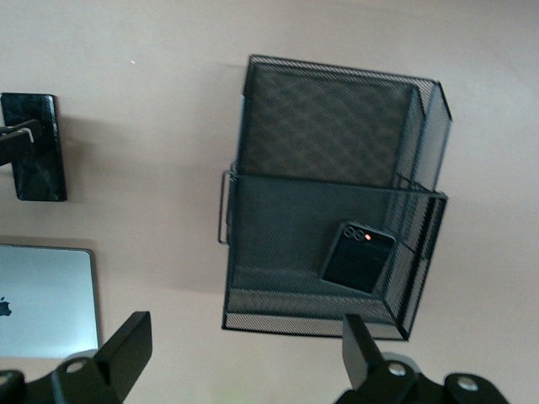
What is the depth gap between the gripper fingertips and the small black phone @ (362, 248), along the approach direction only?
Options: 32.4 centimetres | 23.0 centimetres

23.0 centimetres

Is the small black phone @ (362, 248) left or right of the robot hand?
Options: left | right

right

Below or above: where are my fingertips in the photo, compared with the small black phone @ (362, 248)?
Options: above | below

below

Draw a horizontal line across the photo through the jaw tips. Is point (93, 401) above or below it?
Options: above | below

below

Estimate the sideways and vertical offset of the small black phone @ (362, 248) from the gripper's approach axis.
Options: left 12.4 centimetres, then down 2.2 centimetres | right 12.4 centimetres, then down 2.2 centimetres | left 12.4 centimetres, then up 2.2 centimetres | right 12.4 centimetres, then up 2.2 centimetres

right 12.4 centimetres, then down 2.2 centimetres

